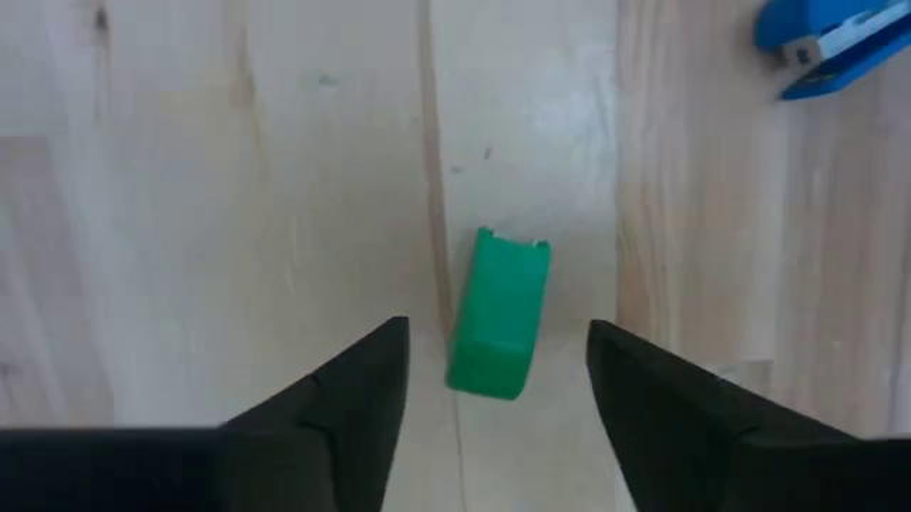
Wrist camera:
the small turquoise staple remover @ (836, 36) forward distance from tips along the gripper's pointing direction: 1.0 cm
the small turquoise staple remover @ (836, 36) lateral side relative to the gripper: right
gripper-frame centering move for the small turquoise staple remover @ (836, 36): 6.9 cm right / 6.6 cm up
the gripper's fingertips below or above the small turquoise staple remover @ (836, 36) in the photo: below
